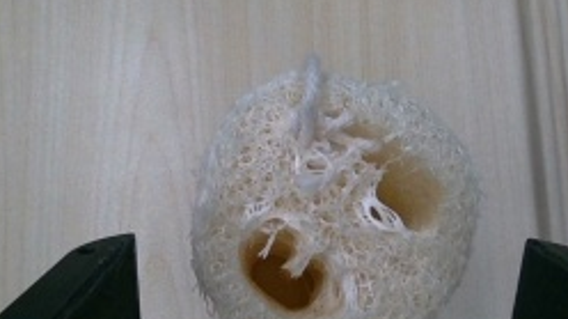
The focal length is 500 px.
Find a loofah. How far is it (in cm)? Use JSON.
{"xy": [340, 191], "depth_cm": 9.9}
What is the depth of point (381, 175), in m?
0.100
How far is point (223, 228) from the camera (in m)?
0.098
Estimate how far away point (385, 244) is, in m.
0.100
